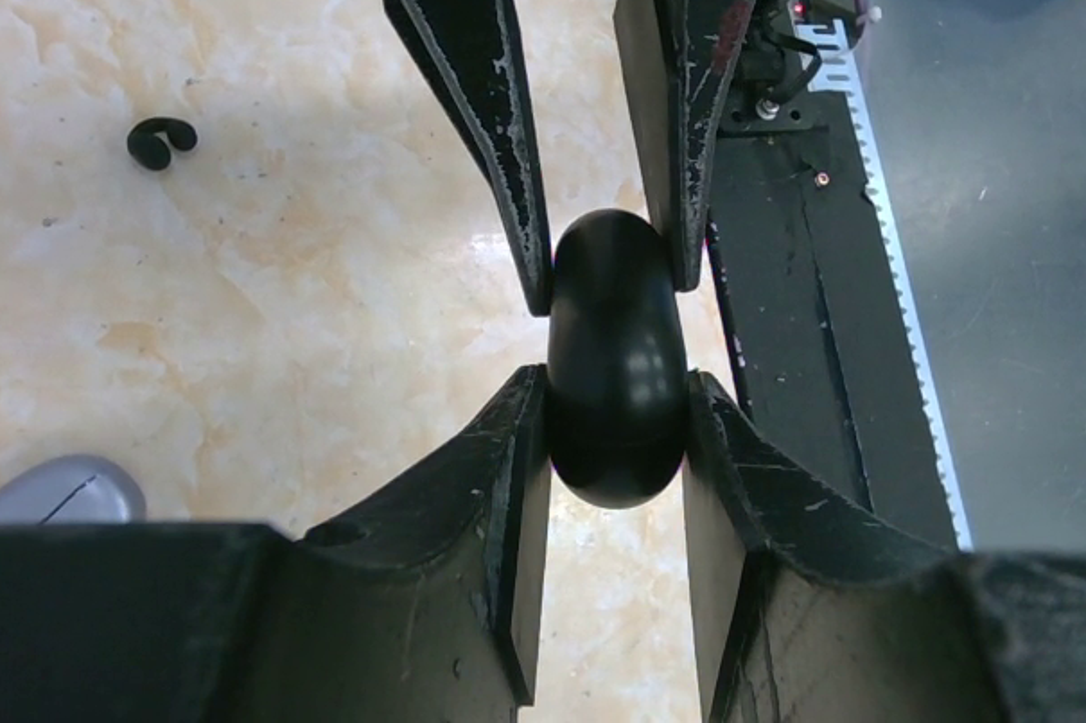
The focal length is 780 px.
In the image, should the lilac-grey oval case at column 56, row 494 move up or down to reach the charging case at column 614, row 356? Answer: Up.
At a 10mm opening, is the charging case at column 614, row 356 narrow enough for the gripper fingers? (Y/N) Answer: N.
As the image shows it, is the charging case at column 614, row 356 left or right of the lilac-grey oval case at column 56, row 494? Answer: Right.
Imagine the robot picked up the lilac-grey oval case at column 56, row 494 and placed it at the charging case at column 614, row 356. Would it have moved the object closer to the camera or farther from the camera? Answer: Closer.
